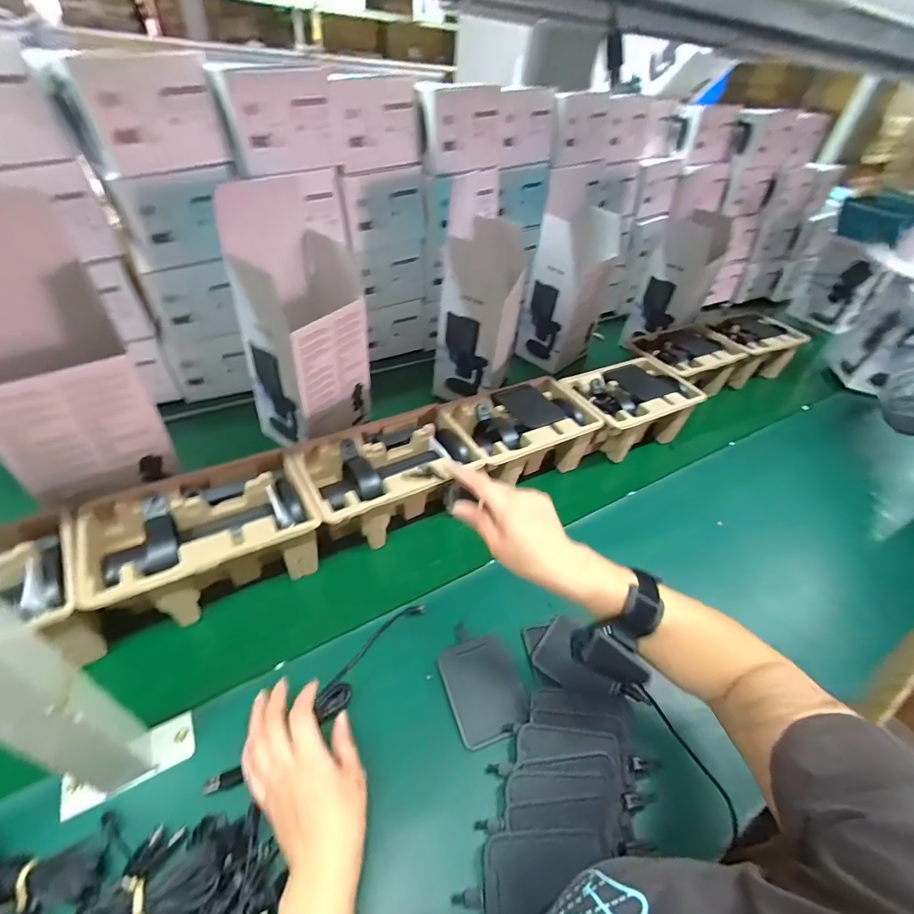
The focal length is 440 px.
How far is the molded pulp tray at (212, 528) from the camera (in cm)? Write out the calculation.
Edge pixels: (73, 583), (320, 514)
Actual span ≈ 30.2 cm
Span in the image = √((320 − 73)² + (583 − 514)²) = 256 px
Depth = focal length × actual span / span in the image = 440 × 30.2 / 256 = 51.9 cm
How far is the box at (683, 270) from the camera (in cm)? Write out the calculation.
Edge pixels: (706, 210), (651, 336)
Actual span ≈ 32.2 cm
Span in the image = √((706 − 651)² + (336 − 210)²) = 137 px
Depth = focal length × actual span / span in the image = 440 × 32.2 / 137 = 103.4 cm
